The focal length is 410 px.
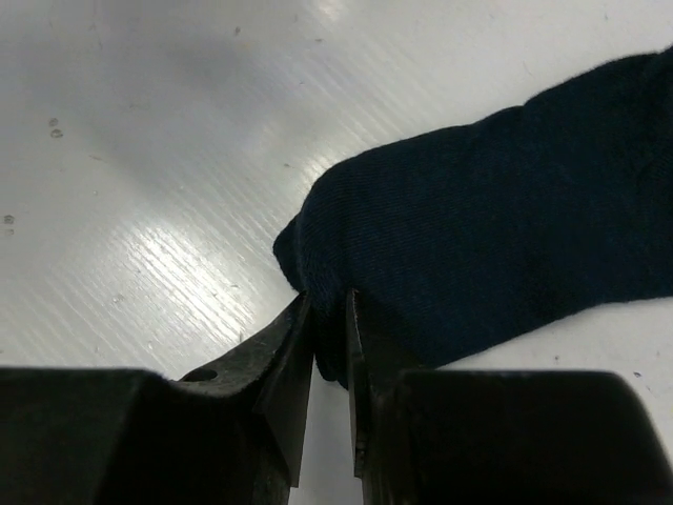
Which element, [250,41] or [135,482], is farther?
[250,41]

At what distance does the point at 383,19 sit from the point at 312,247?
10.2 cm

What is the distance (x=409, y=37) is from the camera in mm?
170

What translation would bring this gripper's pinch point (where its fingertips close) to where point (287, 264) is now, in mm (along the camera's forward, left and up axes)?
(6, 16, 13)

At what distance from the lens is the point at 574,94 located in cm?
16.0

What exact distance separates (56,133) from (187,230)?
0.069 metres

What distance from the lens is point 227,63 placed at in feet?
0.556

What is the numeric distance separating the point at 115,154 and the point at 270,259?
3.03 inches

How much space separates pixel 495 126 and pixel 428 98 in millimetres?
29

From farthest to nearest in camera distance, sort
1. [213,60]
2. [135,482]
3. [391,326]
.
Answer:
[213,60], [391,326], [135,482]

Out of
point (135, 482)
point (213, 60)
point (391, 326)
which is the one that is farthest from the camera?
point (213, 60)

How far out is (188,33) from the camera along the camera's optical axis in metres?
0.171

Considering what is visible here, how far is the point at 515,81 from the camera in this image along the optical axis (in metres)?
0.168

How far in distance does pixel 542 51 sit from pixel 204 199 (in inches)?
5.94

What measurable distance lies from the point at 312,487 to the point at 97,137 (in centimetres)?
16.1

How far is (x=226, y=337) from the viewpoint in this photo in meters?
0.158

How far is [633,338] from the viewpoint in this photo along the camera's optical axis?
15.7cm

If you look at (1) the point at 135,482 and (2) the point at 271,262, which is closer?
(1) the point at 135,482

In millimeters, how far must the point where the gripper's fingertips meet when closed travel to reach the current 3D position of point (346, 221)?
30

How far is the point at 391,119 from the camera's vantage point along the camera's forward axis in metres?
0.167

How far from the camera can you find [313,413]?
0.155 meters

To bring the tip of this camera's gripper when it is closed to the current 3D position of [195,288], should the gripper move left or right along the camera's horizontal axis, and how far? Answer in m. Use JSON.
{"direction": "left", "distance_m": 0.053}

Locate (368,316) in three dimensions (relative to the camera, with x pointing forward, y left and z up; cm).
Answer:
(12.0, -0.7, -1.9)

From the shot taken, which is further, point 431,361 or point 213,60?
point 213,60

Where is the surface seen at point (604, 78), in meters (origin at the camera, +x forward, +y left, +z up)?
(0.160, -0.101, 0.067)

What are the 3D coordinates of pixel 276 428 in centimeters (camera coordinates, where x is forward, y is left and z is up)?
(8.7, 1.5, -3.8)

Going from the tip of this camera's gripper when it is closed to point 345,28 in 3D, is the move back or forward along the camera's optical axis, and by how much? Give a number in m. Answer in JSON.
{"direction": "forward", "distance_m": 0.022}
